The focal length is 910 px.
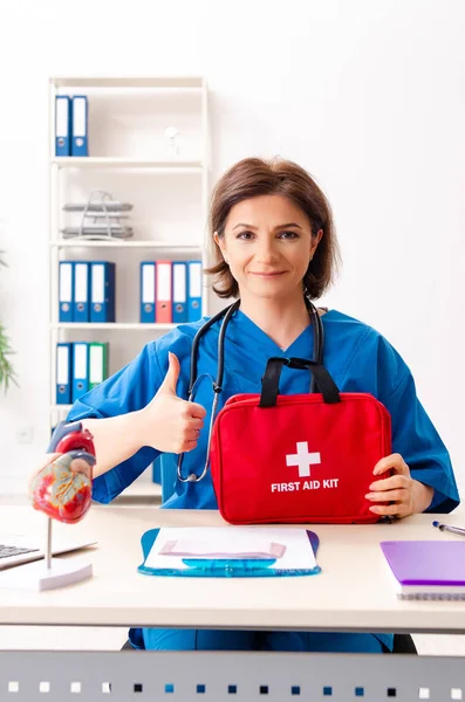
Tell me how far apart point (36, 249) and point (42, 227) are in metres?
0.12

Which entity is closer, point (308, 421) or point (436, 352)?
point (308, 421)

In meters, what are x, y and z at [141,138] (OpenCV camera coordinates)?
(-0.47, -1.10, 4.70)

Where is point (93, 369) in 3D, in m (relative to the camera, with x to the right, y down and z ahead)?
(-0.68, 0.09, 4.41)

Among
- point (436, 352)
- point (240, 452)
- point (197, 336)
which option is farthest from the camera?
point (436, 352)

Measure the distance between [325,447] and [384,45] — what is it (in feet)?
12.1

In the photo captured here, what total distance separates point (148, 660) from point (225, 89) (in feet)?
13.1

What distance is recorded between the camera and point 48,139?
14.7ft

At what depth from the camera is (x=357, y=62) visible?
4641mm

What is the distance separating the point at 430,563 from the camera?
3.64 ft

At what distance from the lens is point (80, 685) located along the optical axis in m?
1.08

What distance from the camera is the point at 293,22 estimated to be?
465cm

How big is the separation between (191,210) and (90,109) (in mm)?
742

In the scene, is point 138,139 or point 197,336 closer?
point 197,336

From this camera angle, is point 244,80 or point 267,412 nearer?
point 267,412

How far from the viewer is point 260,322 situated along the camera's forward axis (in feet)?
5.58

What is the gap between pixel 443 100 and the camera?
15.1 ft

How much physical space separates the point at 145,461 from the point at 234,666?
2.00ft

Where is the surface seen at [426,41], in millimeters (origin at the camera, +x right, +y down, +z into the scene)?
(983, -1566, 4602)

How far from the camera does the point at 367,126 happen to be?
462cm

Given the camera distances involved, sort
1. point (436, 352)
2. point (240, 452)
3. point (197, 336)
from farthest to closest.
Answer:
point (436, 352) > point (197, 336) > point (240, 452)

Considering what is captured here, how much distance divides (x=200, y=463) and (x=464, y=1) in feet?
12.3

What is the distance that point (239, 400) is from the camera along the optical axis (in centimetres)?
144
